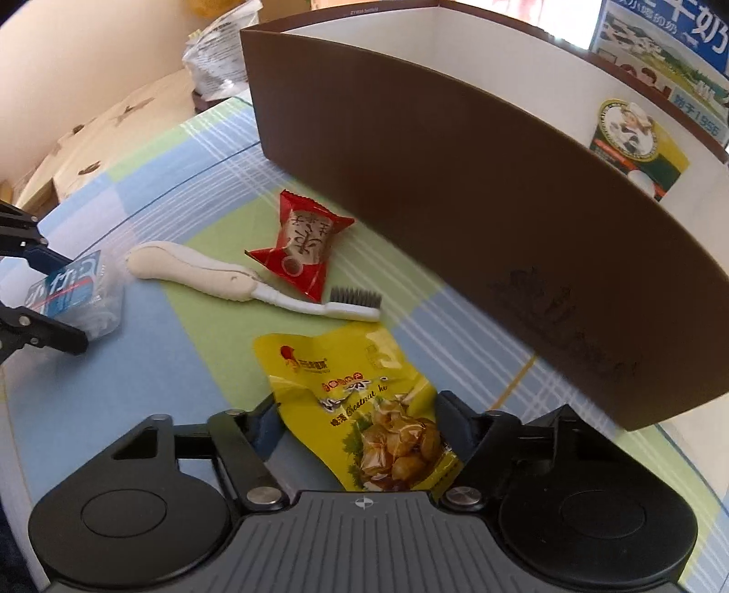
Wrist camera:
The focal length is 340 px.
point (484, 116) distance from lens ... 10.6 cm
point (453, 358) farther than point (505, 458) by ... 10.9 cm
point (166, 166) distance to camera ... 26.0 cm
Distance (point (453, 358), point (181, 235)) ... 20.1 cm
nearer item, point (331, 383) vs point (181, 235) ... point (331, 383)
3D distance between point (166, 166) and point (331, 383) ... 26.4 cm
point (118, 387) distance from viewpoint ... 15.9 cm
